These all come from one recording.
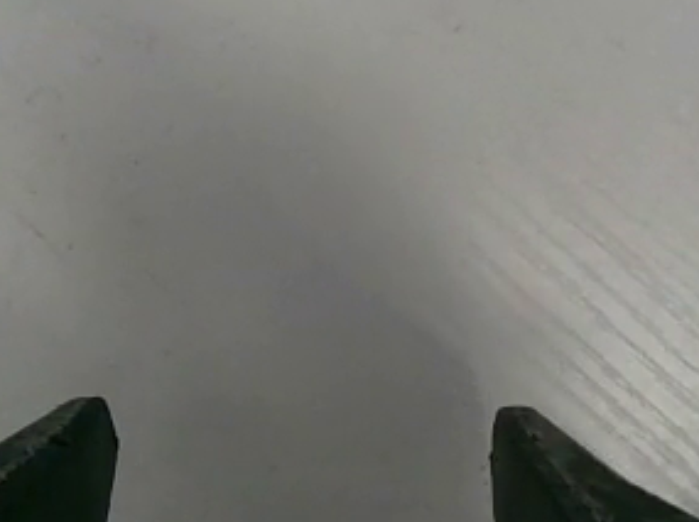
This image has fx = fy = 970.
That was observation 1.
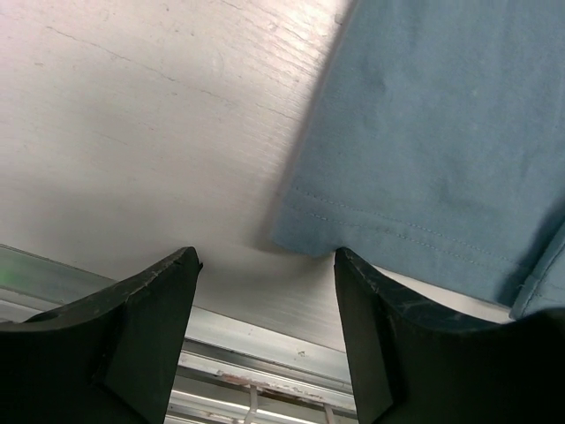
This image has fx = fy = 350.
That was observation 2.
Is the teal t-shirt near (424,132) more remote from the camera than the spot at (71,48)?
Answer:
Yep.
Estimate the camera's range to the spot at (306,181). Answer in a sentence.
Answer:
Measured from the camera, the spot at (306,181) is 14.2 cm away.
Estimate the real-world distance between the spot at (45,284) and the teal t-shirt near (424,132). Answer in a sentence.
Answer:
The vector from the spot at (45,284) to the teal t-shirt near (424,132) has a length of 17.3 cm.
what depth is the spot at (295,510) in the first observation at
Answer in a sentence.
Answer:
The camera is separated from the spot at (295,510) in the first observation by 16.3 cm.
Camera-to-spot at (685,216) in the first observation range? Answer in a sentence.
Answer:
The spot at (685,216) in the first observation is at a depth of 16.0 cm.
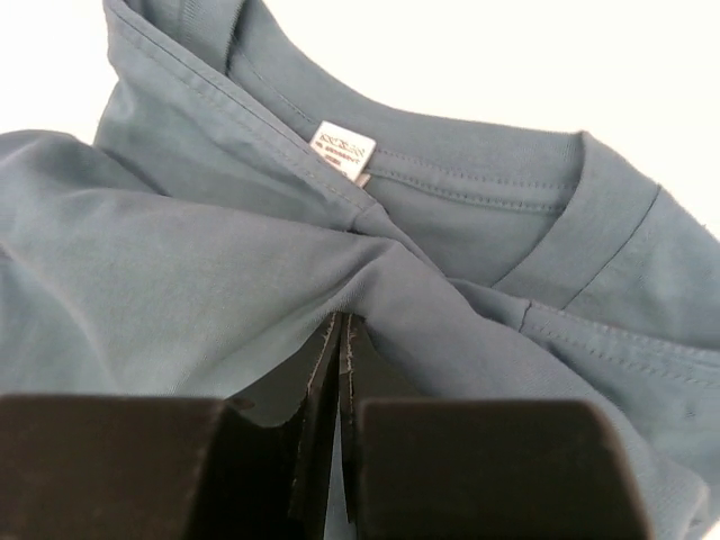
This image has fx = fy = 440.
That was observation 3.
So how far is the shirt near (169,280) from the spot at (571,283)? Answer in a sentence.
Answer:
distance from the shirt near (169,280) to the spot at (571,283) is roughly 13.5 cm
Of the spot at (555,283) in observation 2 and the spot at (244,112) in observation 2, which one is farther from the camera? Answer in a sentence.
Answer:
Of the spot at (244,112) in observation 2 and the spot at (555,283) in observation 2, the one with the larger depth is the spot at (555,283) in observation 2.
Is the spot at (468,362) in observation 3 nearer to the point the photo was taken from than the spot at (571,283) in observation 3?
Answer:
Yep.
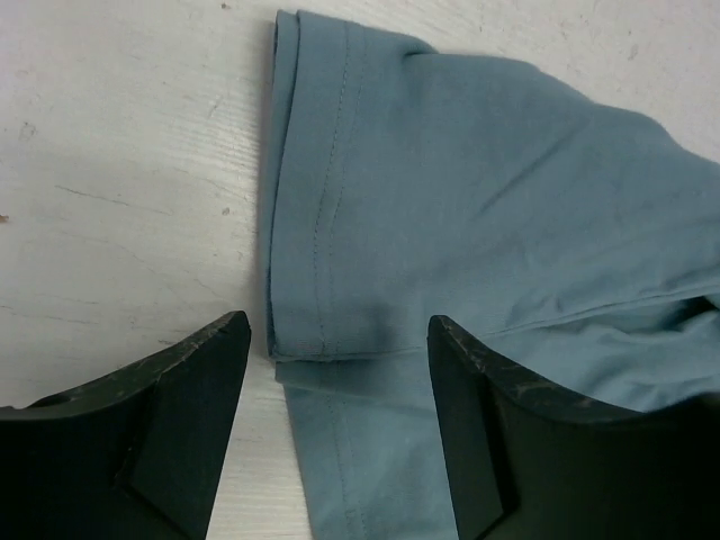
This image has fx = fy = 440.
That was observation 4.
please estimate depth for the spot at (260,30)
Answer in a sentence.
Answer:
From the viewpoint of this photo, the spot at (260,30) is 15.4 cm away.
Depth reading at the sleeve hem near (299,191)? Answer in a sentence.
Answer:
The sleeve hem near (299,191) appears at a camera distance of 16.6 cm.
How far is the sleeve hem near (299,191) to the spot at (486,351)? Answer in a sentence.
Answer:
A straight line from the sleeve hem near (299,191) to the spot at (486,351) would be 9.4 cm long.
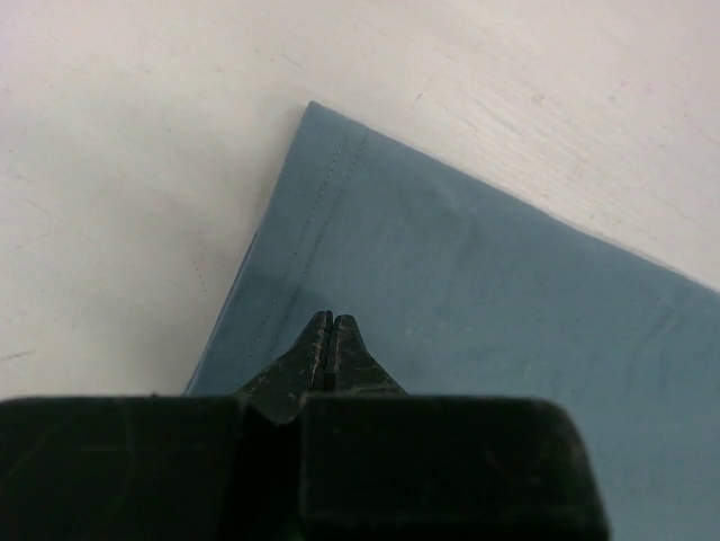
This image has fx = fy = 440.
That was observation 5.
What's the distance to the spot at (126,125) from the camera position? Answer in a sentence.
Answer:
From the viewpoint of this photo, the spot at (126,125) is 16.8 cm away.
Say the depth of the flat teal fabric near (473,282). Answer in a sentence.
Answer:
From the lens, the flat teal fabric near (473,282) is about 17.9 cm away.
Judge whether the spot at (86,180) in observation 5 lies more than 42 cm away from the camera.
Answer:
Nope.
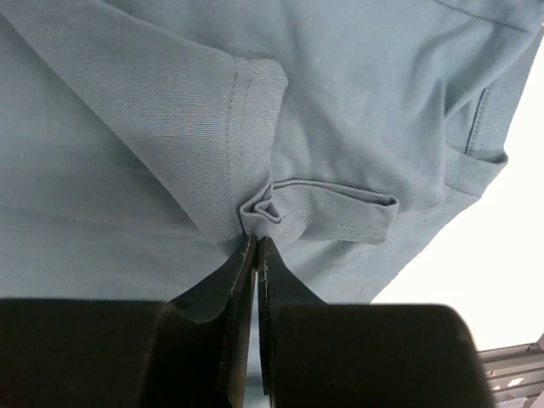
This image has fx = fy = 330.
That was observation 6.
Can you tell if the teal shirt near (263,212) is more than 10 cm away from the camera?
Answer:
Yep.
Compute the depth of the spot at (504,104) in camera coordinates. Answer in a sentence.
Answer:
The spot at (504,104) is at a depth of 18.9 cm.
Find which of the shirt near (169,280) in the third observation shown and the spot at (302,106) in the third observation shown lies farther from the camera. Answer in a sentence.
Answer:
Of the two, the shirt near (169,280) in the third observation shown and the spot at (302,106) in the third observation shown, the farther is the spot at (302,106) in the third observation shown.
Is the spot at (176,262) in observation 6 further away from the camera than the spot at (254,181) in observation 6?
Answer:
Yep.
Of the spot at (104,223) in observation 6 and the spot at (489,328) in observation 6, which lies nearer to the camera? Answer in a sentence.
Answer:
Weighing the spot at (104,223) in observation 6 against the spot at (489,328) in observation 6 for camera distance, the nearer is the spot at (104,223) in observation 6.
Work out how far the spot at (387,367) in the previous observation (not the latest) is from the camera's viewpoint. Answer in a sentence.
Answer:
The spot at (387,367) in the previous observation (not the latest) sits 17.9 cm from the camera.
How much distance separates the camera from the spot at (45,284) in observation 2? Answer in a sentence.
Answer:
Looking through the camera, the spot at (45,284) in observation 2 is about 14.9 cm away.
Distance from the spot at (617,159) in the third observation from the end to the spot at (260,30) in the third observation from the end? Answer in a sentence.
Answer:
The distance of the spot at (260,30) in the third observation from the end from the spot at (617,159) in the third observation from the end is about 16.1 cm.
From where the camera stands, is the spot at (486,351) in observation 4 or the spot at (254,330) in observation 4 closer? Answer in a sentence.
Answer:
Between the spot at (486,351) in observation 4 and the spot at (254,330) in observation 4, the one closer to the camera is the spot at (486,351) in observation 4.
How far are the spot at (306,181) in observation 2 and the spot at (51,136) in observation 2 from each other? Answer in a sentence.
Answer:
The distance of the spot at (306,181) in observation 2 from the spot at (51,136) in observation 2 is about 9.9 cm.
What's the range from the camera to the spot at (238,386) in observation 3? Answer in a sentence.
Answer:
In camera coordinates, the spot at (238,386) in observation 3 has a depth of 14.3 cm.
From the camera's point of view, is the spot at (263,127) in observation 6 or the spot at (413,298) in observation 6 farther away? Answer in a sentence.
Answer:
In terms of distance to the camera, between the spot at (413,298) in observation 6 and the spot at (263,127) in observation 6 the larger belongs to the spot at (413,298) in observation 6.
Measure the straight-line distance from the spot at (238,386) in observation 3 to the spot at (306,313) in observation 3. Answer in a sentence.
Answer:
The distance from the spot at (238,386) in observation 3 to the spot at (306,313) in observation 3 is 3.4 cm.
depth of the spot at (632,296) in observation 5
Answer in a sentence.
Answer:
The image puts the spot at (632,296) in observation 5 at a depth of 18.4 cm.
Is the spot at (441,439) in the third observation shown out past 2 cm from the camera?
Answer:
Yep.
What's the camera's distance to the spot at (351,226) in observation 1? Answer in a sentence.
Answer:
Looking through the camera, the spot at (351,226) in observation 1 is about 16.3 cm away.
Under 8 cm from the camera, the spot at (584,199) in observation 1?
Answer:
Nope.
